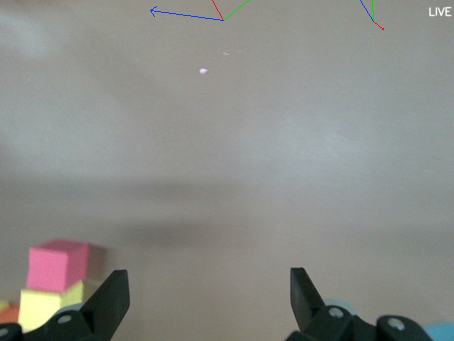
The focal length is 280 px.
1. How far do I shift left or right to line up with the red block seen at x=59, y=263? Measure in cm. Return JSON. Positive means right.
{"right_cm": -23.7}
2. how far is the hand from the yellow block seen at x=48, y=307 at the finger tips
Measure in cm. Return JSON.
{"result_cm": 37.5}
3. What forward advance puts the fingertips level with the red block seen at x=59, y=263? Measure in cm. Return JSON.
{"result_cm": 23.0}
